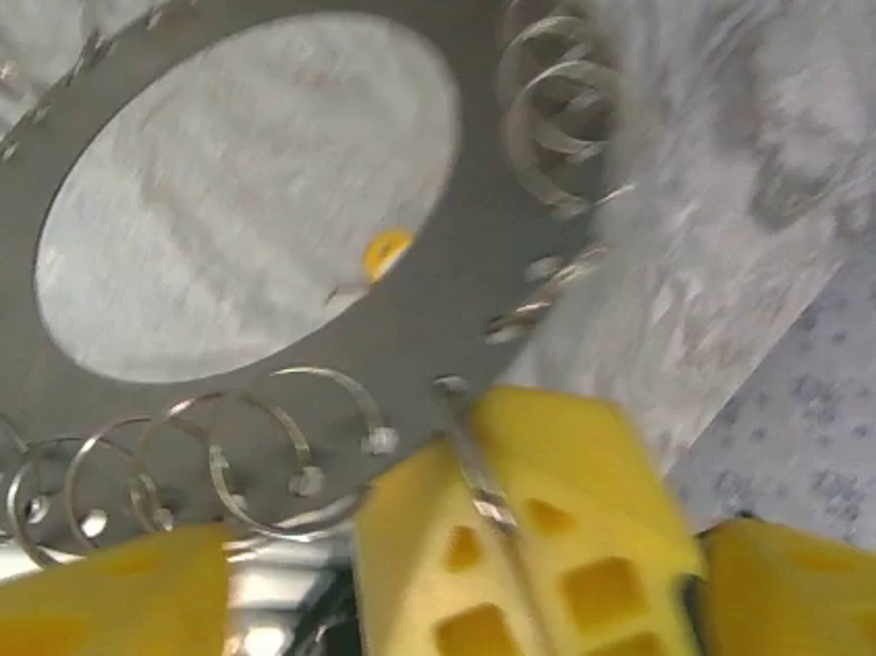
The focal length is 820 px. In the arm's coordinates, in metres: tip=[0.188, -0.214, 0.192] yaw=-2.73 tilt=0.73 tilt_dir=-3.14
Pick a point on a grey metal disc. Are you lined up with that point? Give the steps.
Grey metal disc: at (414, 331)
Going straight down, the gripper lands at: (314, 392)
Error right in the picture ≈ 0.016 m
Error up in the picture ≈ 0.003 m
Picture right, in the arm's axes = (cos(yaw), sin(yaw)) = (cos(-2.73), sin(-2.73)) = (-0.916, -0.400)
Picture up, in the arm's axes = (-sin(yaw), cos(yaw)) = (0.400, -0.916)
Move = error right * picture right + error up * picture up = 0.016 * (-0.916, -0.400) + 0.003 * (0.400, -0.916) = (-0.013, -0.009) m
Target = tip + move = (0.188, -0.214) + (-0.013, -0.009) = (0.175, -0.223) m
Distance to move = sqrt((-0.013)^2 + (-0.009)^2) = 0.016 m
Lined up (within 0.02 m)? 0.016 < 0.02, so yes
